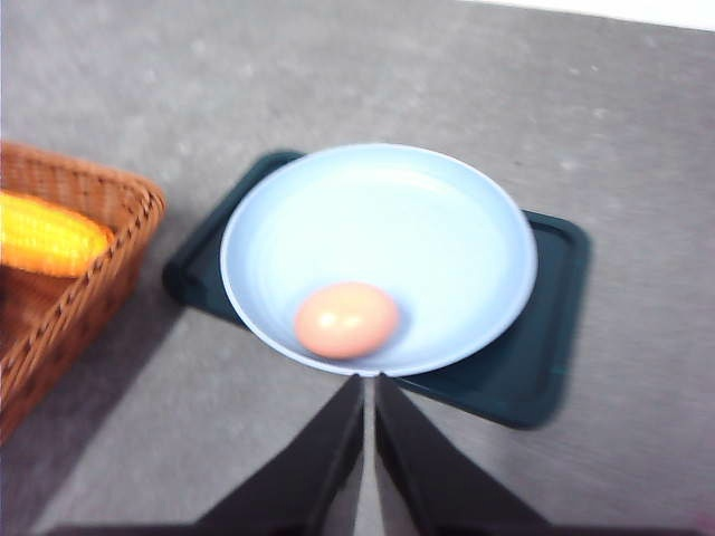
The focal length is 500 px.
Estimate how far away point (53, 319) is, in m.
0.26
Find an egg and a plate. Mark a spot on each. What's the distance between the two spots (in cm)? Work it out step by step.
Egg: at (346, 321), depth: about 27.2 cm
Plate: at (406, 220), depth: about 36.8 cm
Offset across the image: about 7.4 cm
Depth offset = 36.8 - 27.2 = 9.6 cm
Distance = sqrt(offset across the image^2 + depth offset^2) = sqrt(7.4^2 + 9.6^2) = 12.1 cm
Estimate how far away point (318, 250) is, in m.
0.35
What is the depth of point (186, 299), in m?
0.33
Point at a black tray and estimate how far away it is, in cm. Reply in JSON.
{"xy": [507, 384], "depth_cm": 28.8}
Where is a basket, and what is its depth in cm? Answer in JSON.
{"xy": [53, 317], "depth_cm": 25.9}
